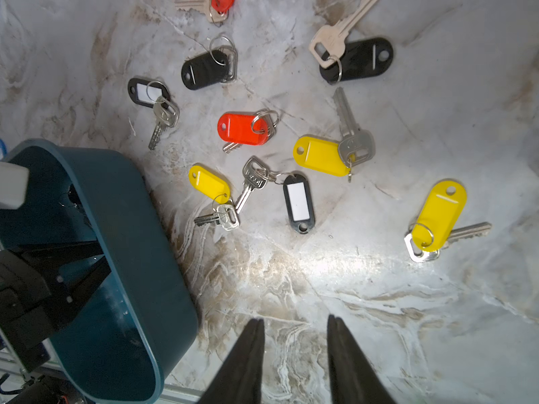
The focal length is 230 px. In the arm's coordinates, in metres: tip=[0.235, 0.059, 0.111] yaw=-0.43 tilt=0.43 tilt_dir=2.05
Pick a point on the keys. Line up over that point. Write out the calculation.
Keys: at (247, 127)
Going straight down, the gripper lands at: (339, 241)
Offset right in the picture ≈ -0.079 m
Offset up in the picture ≈ 0.086 m
Picture right, in the arm's axes = (cos(yaw), sin(yaw)) = (cos(-0.43), sin(-0.43)) = (0.909, -0.417)
Picture up, in the arm's axes = (-sin(yaw), cos(yaw)) = (0.417, 0.909)
Move = offset right × picture right + offset up × picture up = -0.079 × (0.909, -0.417) + 0.086 × (0.417, 0.909) = (-0.036, 0.111) m
Target = tip + move = (0.235, 0.059) + (-0.036, 0.111) = (0.199, 0.170) m
Length of the move = √((-0.036)² + 0.111²) = 0.117 m
Lined up before the move (within 0.02 m)? 0.117 ≥ 0.02, so no
